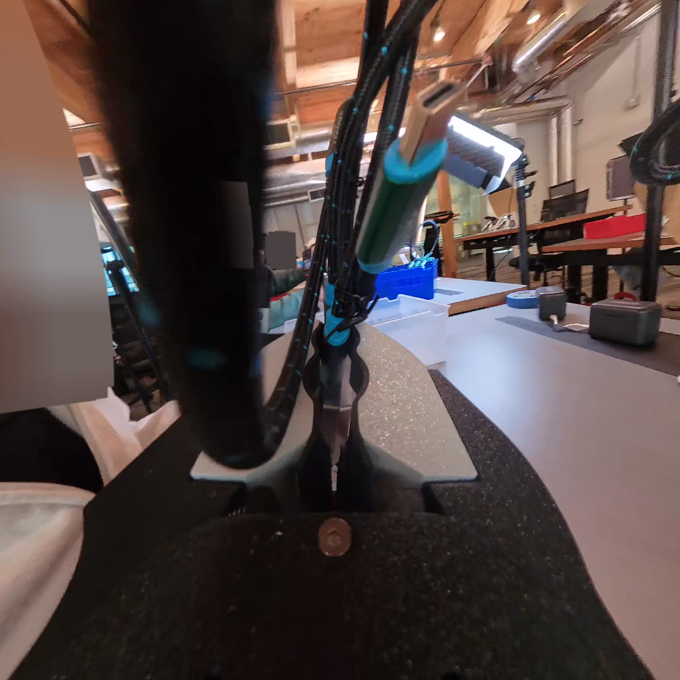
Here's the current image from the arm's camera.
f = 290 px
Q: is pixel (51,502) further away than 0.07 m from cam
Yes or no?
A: Yes
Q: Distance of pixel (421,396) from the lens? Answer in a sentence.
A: Looking through the camera, pixel (421,396) is about 0.09 m away.
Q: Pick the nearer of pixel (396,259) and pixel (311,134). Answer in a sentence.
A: Between pixel (396,259) and pixel (311,134), the one more in the foreground is pixel (396,259).
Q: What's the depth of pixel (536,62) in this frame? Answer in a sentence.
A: Relative to the camera, pixel (536,62) sits at a depth of 3.72 m.
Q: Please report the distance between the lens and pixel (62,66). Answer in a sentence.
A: The camera sees pixel (62,66) at a depth of 3.03 m.
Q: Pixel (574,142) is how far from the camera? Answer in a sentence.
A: From the viewpoint of this photo, pixel (574,142) is 4.60 m away.
